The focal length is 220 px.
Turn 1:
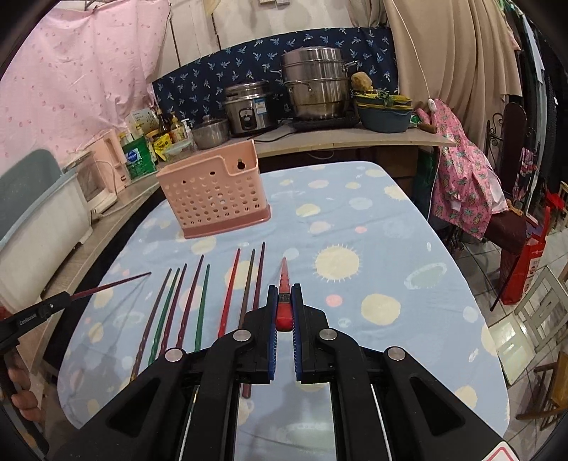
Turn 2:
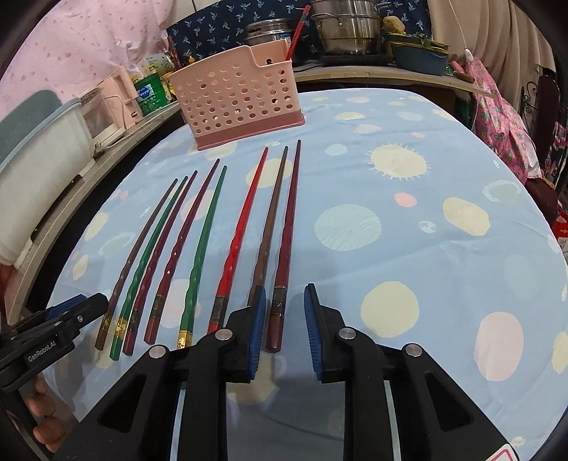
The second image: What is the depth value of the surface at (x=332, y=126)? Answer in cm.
Maybe 27.7 centimetres.
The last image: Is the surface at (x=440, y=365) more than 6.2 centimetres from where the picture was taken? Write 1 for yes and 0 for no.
1
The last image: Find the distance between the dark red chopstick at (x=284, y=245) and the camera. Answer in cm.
Somewhere near 15.8 centimetres.
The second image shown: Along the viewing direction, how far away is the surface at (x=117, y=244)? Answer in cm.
The surface at (x=117, y=244) sits about 22.0 centimetres away.
